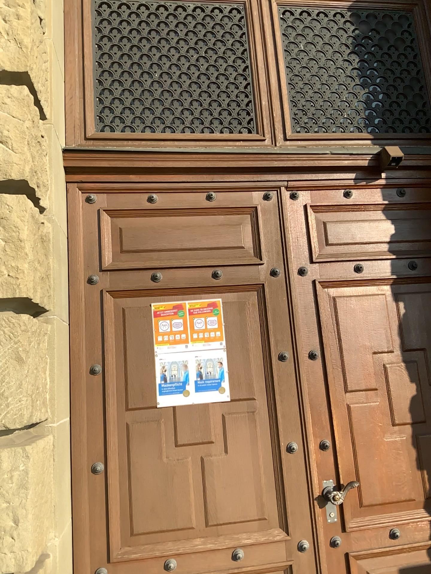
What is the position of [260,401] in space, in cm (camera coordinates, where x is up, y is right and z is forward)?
(-71, 27, 280)

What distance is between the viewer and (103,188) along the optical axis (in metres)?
2.87

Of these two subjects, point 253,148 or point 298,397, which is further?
point 253,148

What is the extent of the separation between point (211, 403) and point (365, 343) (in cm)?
103

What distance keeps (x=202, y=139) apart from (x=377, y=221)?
125 centimetres

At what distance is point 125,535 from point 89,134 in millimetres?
2297

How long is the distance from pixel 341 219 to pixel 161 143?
4.06ft

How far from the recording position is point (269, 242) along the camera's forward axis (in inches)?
117

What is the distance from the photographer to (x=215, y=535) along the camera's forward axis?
2607 millimetres

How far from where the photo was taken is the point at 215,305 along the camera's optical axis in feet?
9.38

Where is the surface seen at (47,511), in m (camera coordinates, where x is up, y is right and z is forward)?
(-0.95, -0.69, 1.97)

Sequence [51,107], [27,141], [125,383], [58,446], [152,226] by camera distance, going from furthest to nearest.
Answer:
[152,226] > [125,383] > [51,107] > [58,446] > [27,141]

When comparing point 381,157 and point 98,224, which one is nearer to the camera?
point 98,224

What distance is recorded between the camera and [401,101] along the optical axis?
3.37 metres

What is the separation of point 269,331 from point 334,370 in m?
0.46

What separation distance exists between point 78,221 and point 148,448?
1360 millimetres

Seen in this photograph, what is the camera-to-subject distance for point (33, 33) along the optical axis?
232 centimetres

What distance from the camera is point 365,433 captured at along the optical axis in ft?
9.30

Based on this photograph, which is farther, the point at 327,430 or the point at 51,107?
the point at 327,430

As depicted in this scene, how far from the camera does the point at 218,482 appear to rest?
8.75 feet

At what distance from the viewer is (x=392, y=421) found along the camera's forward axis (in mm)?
2869

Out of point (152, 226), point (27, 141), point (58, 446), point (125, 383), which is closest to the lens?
point (27, 141)

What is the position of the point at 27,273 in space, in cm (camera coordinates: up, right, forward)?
(3, -79, 200)
